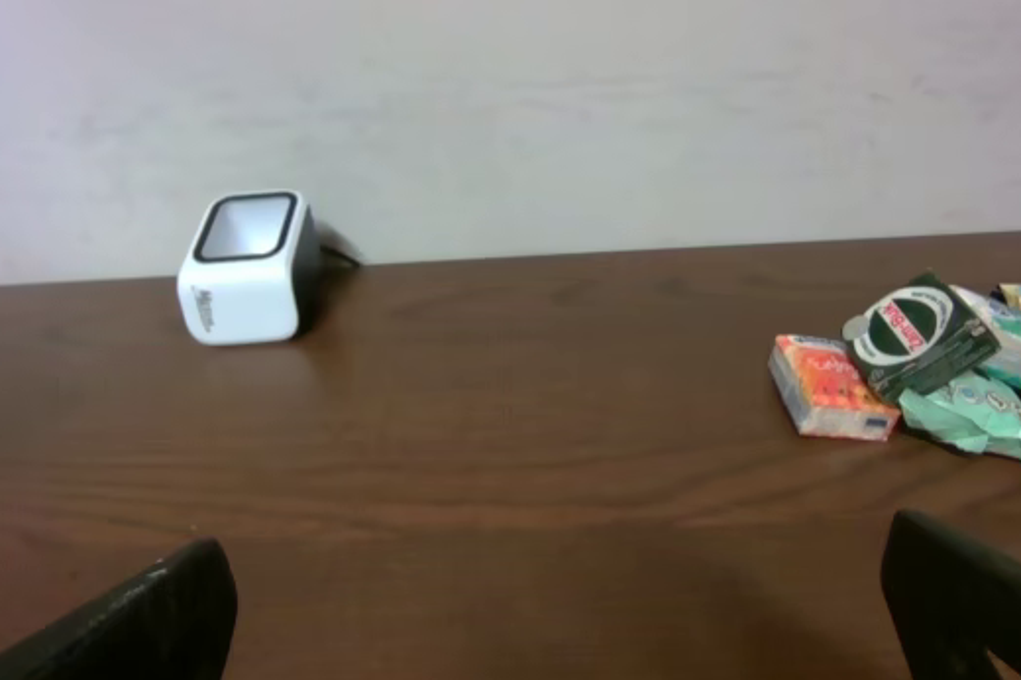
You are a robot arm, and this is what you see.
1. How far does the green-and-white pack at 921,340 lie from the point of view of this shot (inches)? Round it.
about 13 inches
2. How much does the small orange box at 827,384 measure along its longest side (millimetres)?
about 80 millimetres
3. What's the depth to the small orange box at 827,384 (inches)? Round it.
about 14 inches
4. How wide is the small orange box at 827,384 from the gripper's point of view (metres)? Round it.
about 0.05 metres
